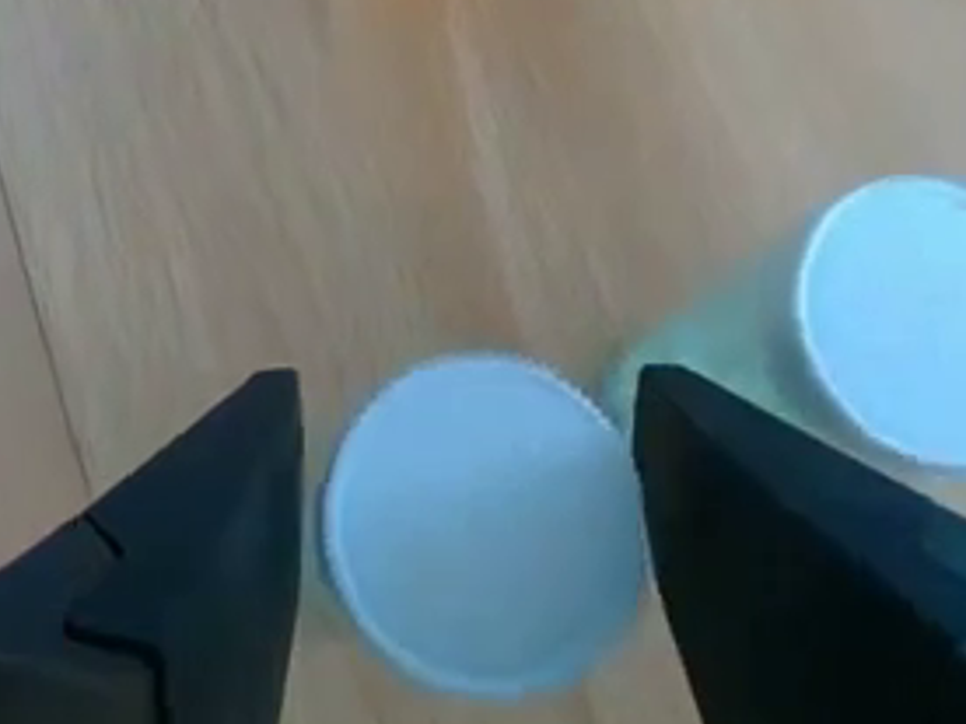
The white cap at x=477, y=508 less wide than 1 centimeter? nope
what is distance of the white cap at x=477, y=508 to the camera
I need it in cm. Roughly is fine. Looks like 9 centimeters.
